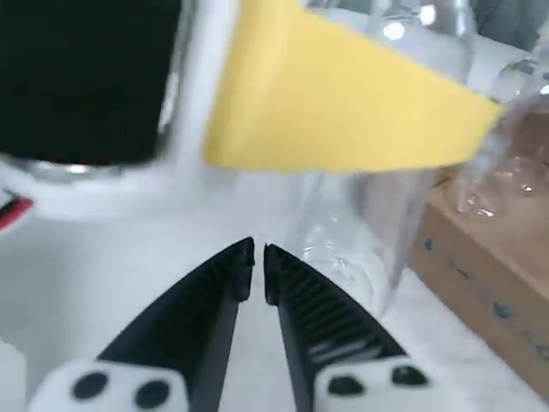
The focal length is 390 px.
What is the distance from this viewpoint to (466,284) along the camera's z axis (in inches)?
7.28

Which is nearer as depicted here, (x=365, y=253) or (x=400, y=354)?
(x=400, y=354)

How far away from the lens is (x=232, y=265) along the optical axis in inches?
4.94

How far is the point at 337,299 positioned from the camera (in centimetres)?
10.7

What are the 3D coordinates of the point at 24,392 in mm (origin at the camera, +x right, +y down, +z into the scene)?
(-121, 88, 180)

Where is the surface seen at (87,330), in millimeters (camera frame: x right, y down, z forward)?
(-103, 66, 207)

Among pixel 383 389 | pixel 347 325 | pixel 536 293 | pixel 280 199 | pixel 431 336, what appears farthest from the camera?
pixel 280 199

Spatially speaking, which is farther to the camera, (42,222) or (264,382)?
(42,222)

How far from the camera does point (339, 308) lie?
4.05 inches

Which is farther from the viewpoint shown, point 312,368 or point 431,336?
point 431,336

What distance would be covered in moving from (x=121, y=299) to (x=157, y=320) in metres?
0.141

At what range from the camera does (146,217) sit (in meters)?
0.268

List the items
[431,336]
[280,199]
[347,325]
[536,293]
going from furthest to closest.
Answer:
[280,199] > [431,336] > [536,293] > [347,325]

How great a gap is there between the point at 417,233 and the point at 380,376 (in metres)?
0.133

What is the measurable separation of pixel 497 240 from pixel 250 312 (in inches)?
6.24

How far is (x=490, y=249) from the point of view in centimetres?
16.4

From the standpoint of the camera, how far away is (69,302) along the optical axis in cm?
21.9

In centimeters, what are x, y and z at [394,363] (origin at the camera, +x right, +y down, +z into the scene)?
(2.4, 3.3, 8.2)

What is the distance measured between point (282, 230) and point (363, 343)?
17.2 centimetres

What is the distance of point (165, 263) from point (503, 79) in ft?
0.723

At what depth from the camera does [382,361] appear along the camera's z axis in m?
0.083

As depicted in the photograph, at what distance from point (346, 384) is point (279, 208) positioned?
202mm

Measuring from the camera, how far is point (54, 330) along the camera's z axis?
20.6 cm
